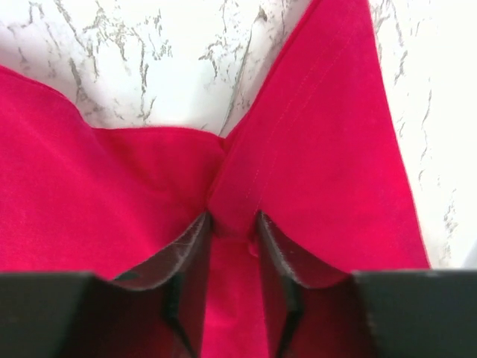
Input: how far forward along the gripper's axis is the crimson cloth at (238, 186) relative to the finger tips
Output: The crimson cloth at (238, 186): 0.013 m.
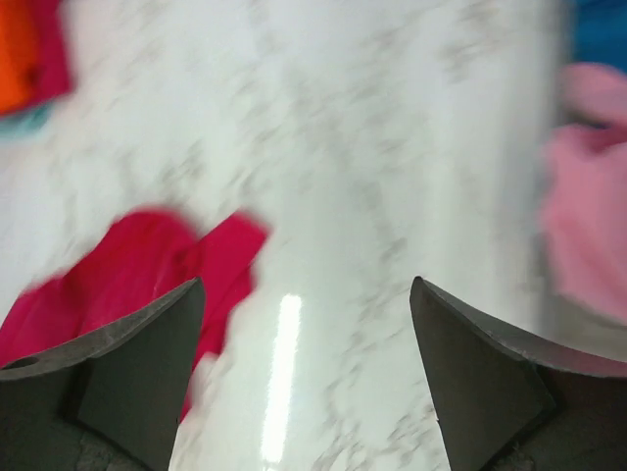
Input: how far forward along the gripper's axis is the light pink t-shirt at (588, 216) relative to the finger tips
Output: The light pink t-shirt at (588, 216): 0.101 m.
